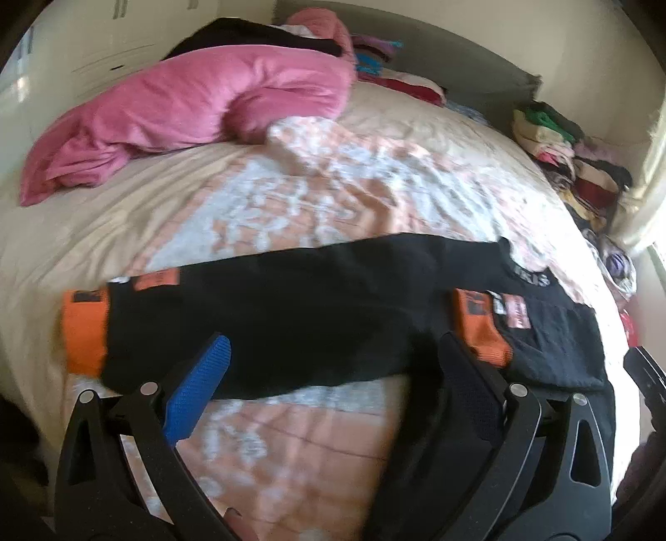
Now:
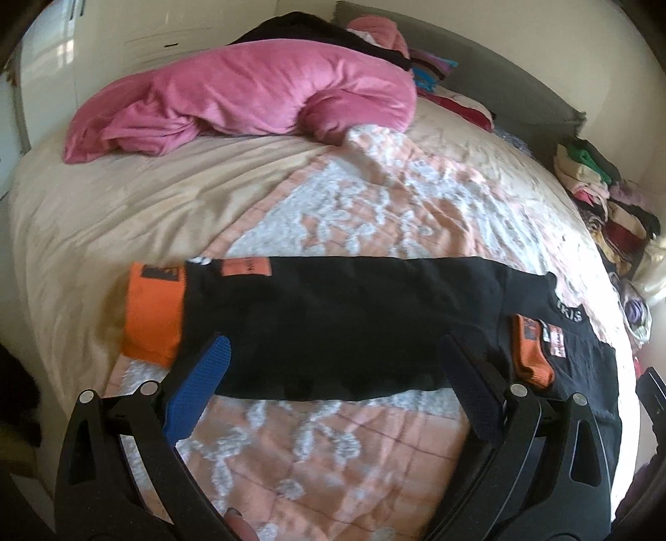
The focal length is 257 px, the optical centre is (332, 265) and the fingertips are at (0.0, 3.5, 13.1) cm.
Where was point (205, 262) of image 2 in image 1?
[123, 280]
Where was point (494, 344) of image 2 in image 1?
[421, 327]
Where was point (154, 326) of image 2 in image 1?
[86, 344]
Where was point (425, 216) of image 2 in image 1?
[345, 199]
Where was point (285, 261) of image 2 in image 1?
[193, 269]
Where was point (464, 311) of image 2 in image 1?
[384, 294]
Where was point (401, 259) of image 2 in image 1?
[310, 248]
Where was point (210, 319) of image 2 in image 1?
[130, 333]
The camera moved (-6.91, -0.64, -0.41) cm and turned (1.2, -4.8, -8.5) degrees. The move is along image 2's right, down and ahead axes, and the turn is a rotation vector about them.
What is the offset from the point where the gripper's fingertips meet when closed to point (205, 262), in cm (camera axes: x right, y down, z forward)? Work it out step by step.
Match in image 1: (123, 280)
Lens distortion: too large to triangulate
Estimated depth ≈ 19.7 cm
Right of the camera ≈ -10.6 cm
Down from the camera ≈ -0.2 cm
From the fingertips = (right, down, depth) - fingertips = (-10.6, -0.2, 19.7) - (0.0, 3.5, 13.1) = (-10.6, -3.7, 6.6) cm
Between the fingers? no
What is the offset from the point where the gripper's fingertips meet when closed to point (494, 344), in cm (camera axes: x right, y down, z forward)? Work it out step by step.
Match in image 1: (421, 327)
Lens distortion: too large to triangulate
Estimated depth ≈ 19.2 cm
Right of the camera ≈ 14.7 cm
Down from the camera ≈ 7.2 cm
From the fingertips = (right, down, depth) - fingertips = (14.7, 7.2, 19.2) - (0.0, 3.5, 13.1) = (14.7, 3.7, 6.1) cm
Between the fingers? no
